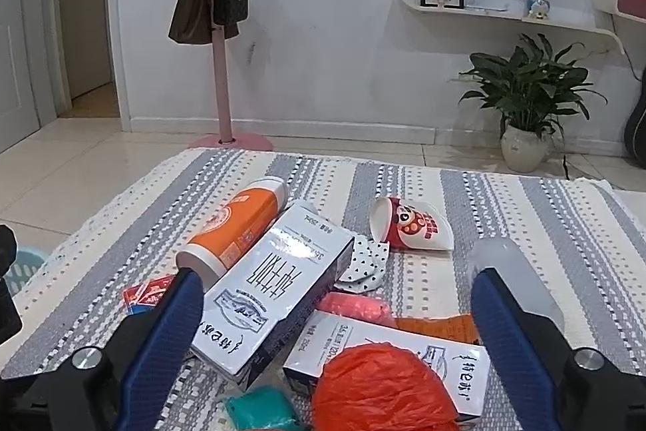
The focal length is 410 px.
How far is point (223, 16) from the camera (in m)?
1.384
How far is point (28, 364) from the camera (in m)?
0.230
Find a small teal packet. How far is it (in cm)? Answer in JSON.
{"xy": [261, 409], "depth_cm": 21.7}
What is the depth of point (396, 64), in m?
1.658
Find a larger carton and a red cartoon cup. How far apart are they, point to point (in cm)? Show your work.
Larger carton: pixel (274, 284), depth ≈ 25.3 cm
Red cartoon cup: pixel (411, 224), depth ≈ 39.7 cm
Difference across the image ≈ 11.3 cm
Depth difference = 39.7 - 25.3 = 14.4 cm
Distance = √(difference across the image² + depth difference²) = √(11.3² + 14.4²) = 18.3 cm
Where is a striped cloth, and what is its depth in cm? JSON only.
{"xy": [573, 244], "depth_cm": 41.3}
